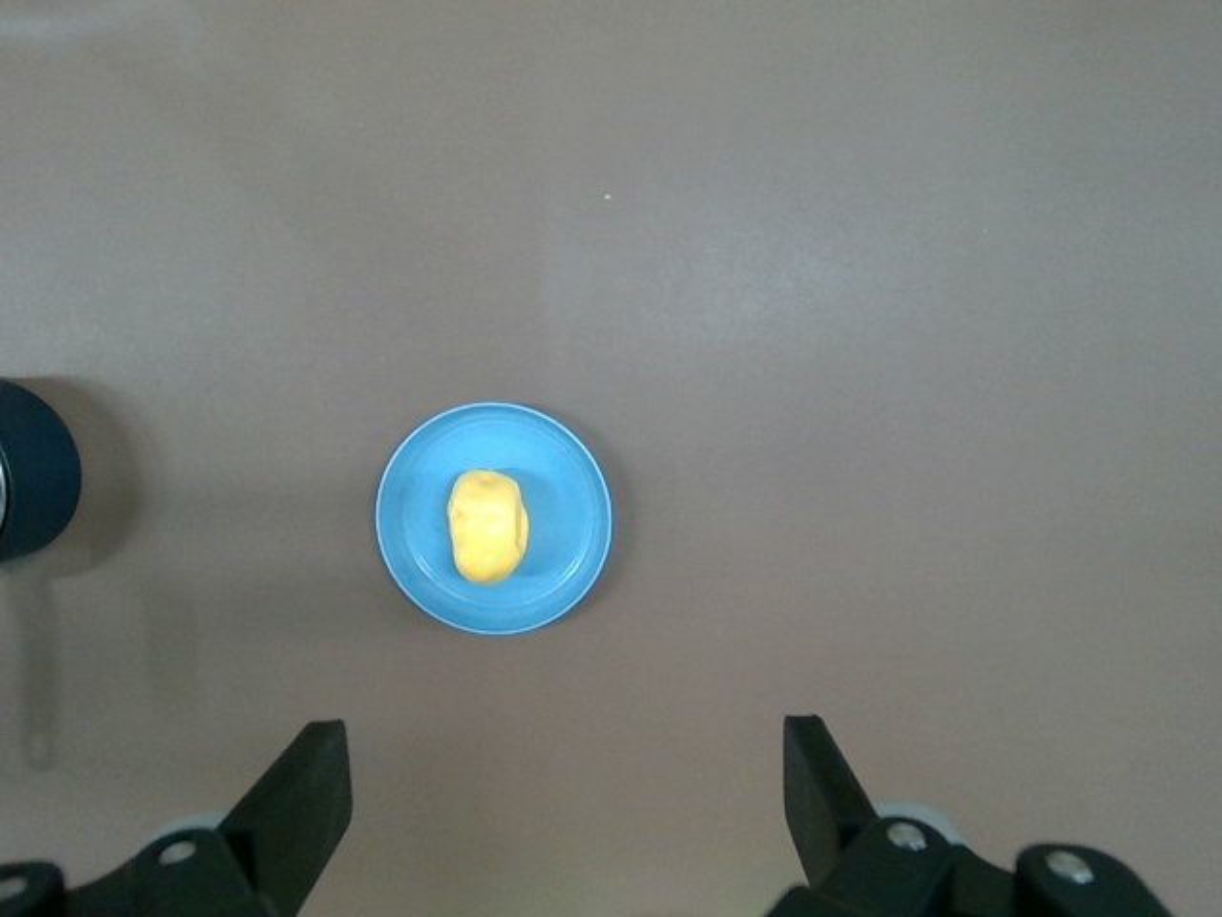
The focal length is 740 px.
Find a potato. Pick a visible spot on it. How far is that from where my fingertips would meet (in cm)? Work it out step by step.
Where the fingertips would meet: pixel (567, 730), depth ≈ 16.4 cm
Potato: pixel (485, 526), depth ≈ 58.5 cm
Ahead = object depth − fingertip depth = 58.5 − 16.4 = 42.1 cm
Right of the fingertips ≈ -9.2 cm
Down from the fingertips ≈ -0.9 cm
Straight-line distance = √(ahead² + right² + down²) = √(42.1² + (-9.2)² + (-0.9)²) = 43.1 cm
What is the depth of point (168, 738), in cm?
67.7
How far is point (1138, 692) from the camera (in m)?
0.659
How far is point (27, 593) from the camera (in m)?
0.658
